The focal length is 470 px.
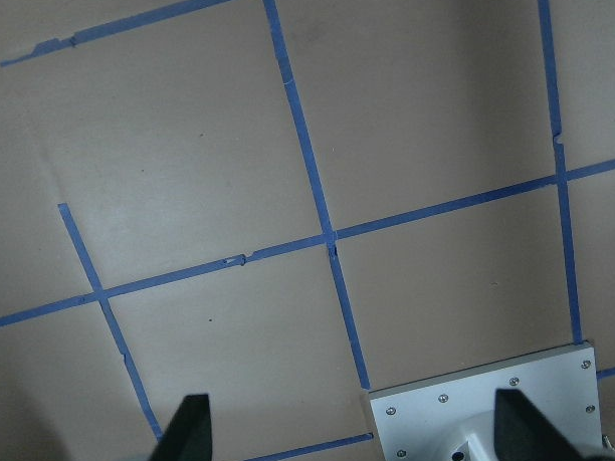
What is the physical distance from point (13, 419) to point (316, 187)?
0.435 meters

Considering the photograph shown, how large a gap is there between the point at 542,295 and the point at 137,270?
1.398 feet

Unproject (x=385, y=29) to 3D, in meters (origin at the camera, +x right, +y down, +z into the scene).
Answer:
(0.070, -0.181, 0.420)

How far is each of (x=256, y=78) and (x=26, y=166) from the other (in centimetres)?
23.7

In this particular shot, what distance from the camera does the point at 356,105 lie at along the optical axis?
0.438 metres

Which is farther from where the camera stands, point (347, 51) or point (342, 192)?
point (342, 192)

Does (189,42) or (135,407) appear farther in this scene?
(135,407)

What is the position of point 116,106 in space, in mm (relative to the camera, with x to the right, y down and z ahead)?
(-177, -115, 437)

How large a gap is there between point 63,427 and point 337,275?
0.361 m

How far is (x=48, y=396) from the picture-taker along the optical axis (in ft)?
1.716

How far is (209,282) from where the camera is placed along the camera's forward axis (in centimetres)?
48.6

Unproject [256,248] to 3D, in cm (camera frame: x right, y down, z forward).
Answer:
(-5.2, 1.8, 47.7)

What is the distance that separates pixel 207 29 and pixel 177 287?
253 mm

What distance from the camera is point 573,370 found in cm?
51.1

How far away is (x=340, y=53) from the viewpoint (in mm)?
425

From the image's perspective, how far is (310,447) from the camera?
546mm

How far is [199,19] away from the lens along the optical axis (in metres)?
0.416

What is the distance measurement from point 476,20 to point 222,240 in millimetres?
315

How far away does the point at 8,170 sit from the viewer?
452 millimetres

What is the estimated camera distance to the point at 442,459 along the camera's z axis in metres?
0.529
